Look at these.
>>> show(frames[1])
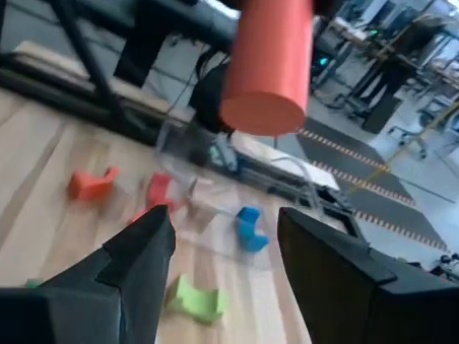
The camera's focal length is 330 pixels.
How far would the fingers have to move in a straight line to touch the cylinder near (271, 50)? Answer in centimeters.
5.7

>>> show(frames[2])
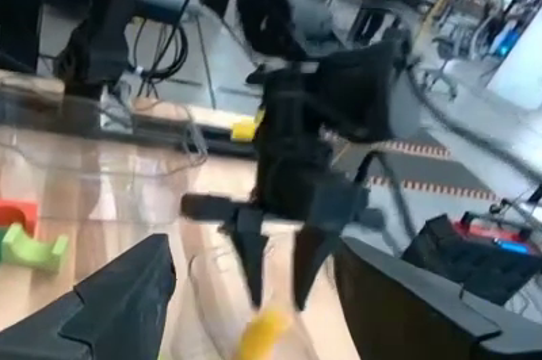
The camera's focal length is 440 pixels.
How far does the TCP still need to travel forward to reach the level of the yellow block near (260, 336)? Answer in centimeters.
25.5

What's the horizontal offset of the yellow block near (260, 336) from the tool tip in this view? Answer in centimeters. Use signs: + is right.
3.2

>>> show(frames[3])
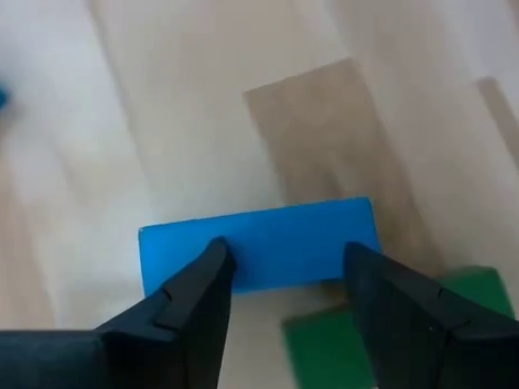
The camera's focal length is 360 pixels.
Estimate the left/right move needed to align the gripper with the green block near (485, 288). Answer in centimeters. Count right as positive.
6.4

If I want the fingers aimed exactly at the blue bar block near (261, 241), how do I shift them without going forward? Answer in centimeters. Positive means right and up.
[-0.8, 0.6]

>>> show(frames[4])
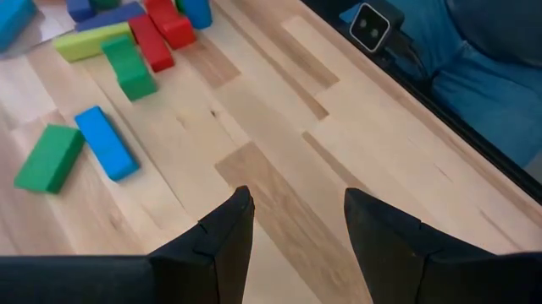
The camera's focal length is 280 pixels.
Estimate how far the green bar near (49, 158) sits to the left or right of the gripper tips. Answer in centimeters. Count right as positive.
-20.6

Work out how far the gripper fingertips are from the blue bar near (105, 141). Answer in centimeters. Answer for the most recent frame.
21.6

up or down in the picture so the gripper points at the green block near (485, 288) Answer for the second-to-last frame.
down

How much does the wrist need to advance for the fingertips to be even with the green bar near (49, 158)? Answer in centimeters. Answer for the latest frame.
12.4

